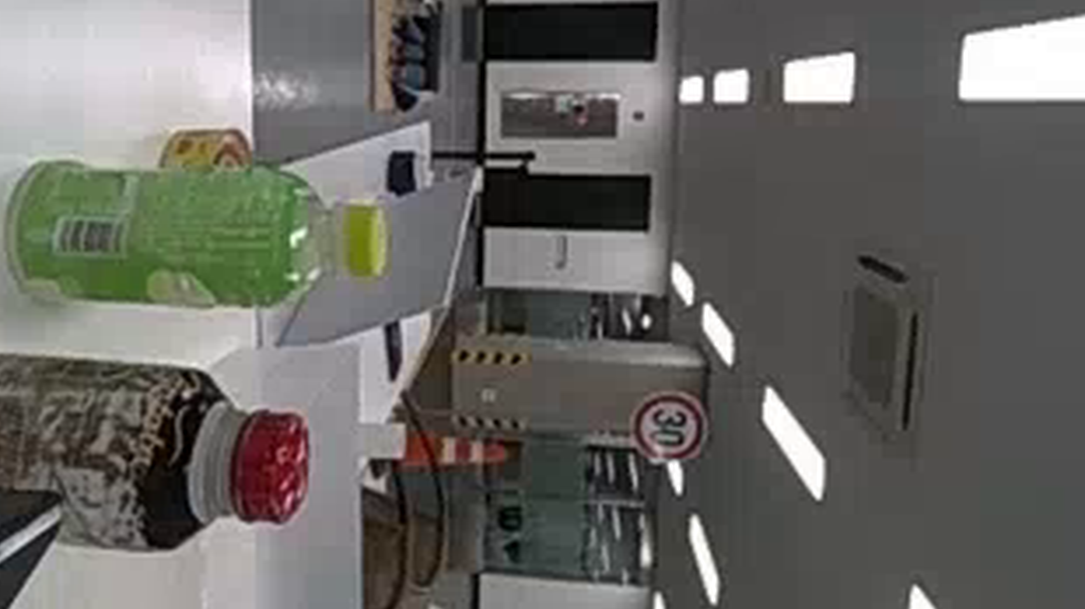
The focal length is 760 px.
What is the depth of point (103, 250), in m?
0.306
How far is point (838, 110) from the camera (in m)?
4.365
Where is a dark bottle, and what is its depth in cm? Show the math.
Pixel: (120, 435)
Endpoints: (103, 547), (117, 366)
Size in the image = √((117 − 103)² + (547 − 366)²) = 182 px
Real size ≈ 6.1 cm
Distance from the camera = focal length × real size ÷ size in the image = 760 × 6.1 ÷ 182 = 25.5 cm
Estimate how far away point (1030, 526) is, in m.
2.609
